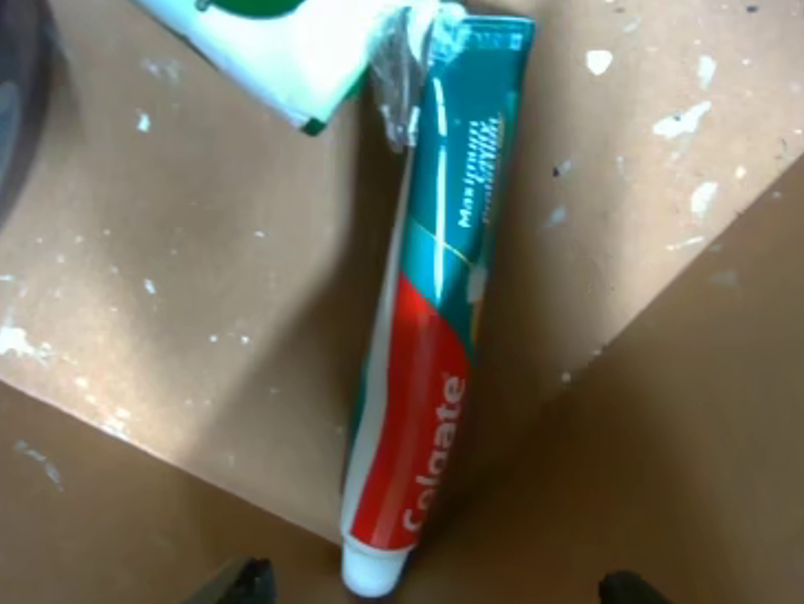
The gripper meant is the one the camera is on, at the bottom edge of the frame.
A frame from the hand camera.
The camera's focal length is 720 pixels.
Prompt: the move, not forward, that aims the claw at the red toothpaste tube (inches)? Reply in plain English.
Response: Pointing the fingers straight at the red toothpaste tube calls for a shift of 0.1 in to the right and 1.0 in up.

Prompt: Robot, how far forward along the gripper's axis is the red toothpaste tube from your fingertips (inches)? Reply in plain English.
Response: The gripper's remaining advance to be level with the red toothpaste tube is 2.4 in.

